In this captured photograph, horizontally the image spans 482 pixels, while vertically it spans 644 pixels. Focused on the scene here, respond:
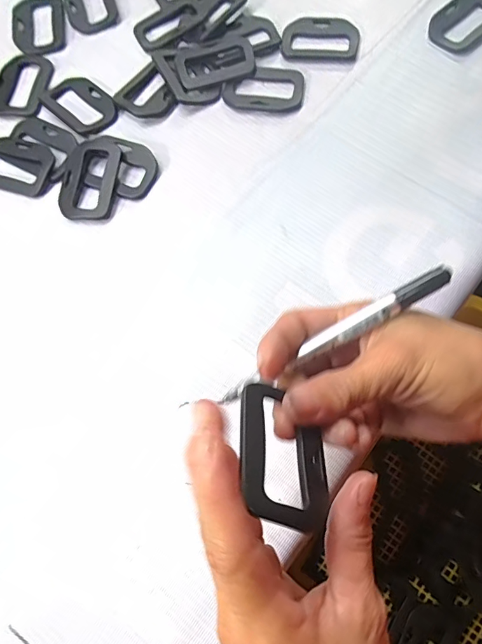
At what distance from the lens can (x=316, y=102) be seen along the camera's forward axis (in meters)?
0.358

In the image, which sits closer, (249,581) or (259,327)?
(249,581)

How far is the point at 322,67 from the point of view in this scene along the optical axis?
36.8 cm

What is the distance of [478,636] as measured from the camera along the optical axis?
1.106ft

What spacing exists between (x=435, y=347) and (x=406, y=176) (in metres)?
0.180

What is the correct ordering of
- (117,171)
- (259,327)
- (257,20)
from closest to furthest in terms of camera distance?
(259,327) → (117,171) → (257,20)

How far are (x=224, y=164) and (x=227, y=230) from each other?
0.188 feet

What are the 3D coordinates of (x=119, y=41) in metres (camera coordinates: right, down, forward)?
(-0.098, -0.227, 0.405)

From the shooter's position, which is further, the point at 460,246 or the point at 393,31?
the point at 393,31

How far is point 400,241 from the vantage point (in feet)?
0.983

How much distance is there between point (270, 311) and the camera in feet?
0.961

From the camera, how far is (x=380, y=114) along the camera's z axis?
1.130ft

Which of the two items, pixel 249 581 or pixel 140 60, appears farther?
pixel 140 60

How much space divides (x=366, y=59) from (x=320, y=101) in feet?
0.175

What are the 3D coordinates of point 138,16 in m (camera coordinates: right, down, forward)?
(-0.082, -0.249, 0.410)

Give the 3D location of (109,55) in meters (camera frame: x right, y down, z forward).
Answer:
(-0.105, -0.213, 0.401)

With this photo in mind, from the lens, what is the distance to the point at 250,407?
0.173 m

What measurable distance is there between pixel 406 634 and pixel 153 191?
41.9cm

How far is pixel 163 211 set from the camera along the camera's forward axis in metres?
0.336

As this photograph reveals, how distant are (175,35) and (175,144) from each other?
0.109 m

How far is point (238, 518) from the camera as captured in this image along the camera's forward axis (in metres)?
0.135

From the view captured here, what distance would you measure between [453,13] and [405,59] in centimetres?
5.9

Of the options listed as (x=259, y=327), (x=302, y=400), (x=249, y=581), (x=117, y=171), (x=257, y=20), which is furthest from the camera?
(x=257, y=20)
